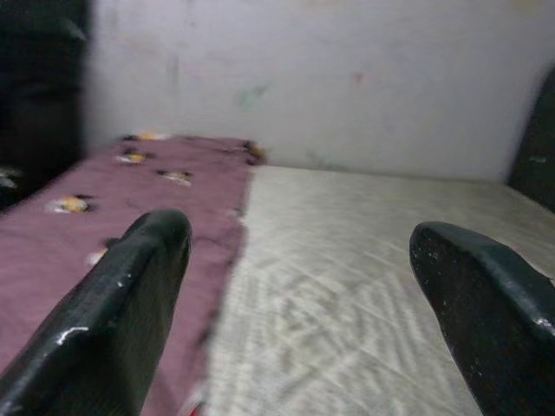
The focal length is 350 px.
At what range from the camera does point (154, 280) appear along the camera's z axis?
0.075 meters

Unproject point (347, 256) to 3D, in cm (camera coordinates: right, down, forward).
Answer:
(16.0, 11.9, 85.3)

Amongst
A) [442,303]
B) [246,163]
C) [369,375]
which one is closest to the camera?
[442,303]

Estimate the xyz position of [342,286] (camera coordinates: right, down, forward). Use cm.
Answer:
(13.1, 16.5, 74.4)

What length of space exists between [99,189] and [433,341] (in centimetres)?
93.3

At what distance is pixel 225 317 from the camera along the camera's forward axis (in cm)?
63.2

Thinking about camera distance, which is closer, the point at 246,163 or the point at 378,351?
the point at 378,351

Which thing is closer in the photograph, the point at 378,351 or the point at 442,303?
the point at 442,303

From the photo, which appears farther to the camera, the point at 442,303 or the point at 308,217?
the point at 308,217

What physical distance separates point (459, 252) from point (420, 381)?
21.89 inches

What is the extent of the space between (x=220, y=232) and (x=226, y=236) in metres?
0.021

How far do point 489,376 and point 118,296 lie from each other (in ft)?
0.234

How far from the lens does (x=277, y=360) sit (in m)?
0.557

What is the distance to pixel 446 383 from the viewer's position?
1.775 feet

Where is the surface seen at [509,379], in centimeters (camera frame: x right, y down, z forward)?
(4.1, 3.1, 6.3)

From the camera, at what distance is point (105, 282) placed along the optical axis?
2.53 inches

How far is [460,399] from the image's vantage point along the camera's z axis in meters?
0.518

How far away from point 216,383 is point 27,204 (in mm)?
752

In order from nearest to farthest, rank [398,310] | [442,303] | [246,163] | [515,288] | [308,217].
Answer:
1. [515,288]
2. [442,303]
3. [398,310]
4. [308,217]
5. [246,163]

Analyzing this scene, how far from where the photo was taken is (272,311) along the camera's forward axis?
656mm

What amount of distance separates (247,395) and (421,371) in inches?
10.85

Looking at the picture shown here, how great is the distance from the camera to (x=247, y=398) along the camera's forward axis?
0.493 meters

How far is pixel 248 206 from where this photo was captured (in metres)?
1.062
